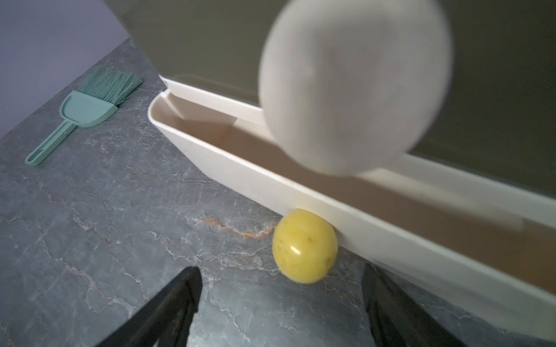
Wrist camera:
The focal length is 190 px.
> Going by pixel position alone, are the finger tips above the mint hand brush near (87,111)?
no
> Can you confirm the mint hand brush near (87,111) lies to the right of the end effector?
no
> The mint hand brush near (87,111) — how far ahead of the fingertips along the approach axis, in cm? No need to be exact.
about 27 centimeters
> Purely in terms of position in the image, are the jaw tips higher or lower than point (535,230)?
lower
